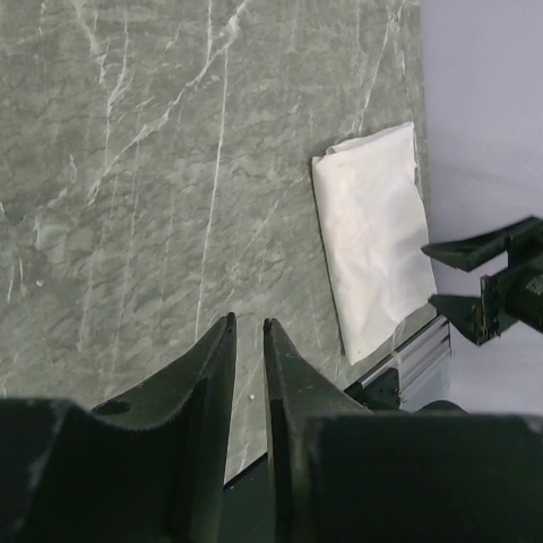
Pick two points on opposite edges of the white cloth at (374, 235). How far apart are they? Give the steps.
Actual span ~ 26.7 cm
Endpoints: (361, 139), (388, 338)
Apparent span = sqrt((388 - 361)**2 + (338 - 139)**2) = 201 px
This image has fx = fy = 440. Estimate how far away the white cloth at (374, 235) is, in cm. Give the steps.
Distance from the camera = focal length * actual span / apparent span = 440 * 26.7 / 201 = 58.4 cm
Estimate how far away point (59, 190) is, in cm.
31.2
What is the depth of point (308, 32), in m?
0.473
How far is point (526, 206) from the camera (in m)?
0.634
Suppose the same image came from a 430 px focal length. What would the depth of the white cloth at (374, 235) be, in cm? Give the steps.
Distance from the camera = focal length * actual span / apparent span = 430 * 26.7 / 201 = 57.1 cm
